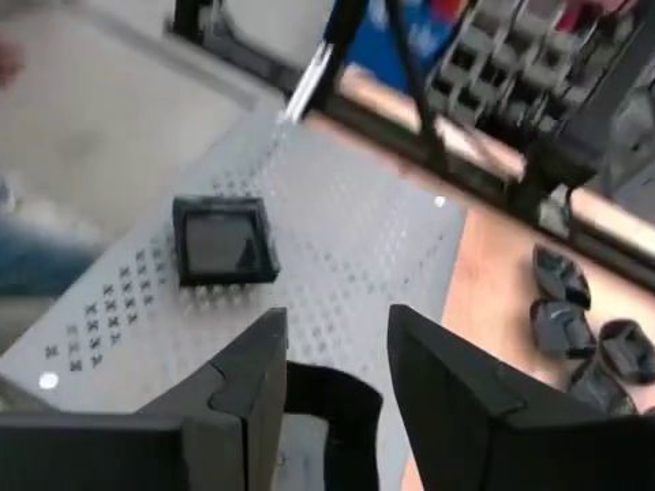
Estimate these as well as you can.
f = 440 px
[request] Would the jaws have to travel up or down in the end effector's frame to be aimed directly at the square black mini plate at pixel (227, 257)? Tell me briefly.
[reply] It's down.
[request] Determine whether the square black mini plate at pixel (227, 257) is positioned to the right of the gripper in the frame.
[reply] No.
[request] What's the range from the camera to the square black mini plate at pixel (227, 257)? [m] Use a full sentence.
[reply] Looking through the camera, the square black mini plate at pixel (227, 257) is about 0.289 m away.
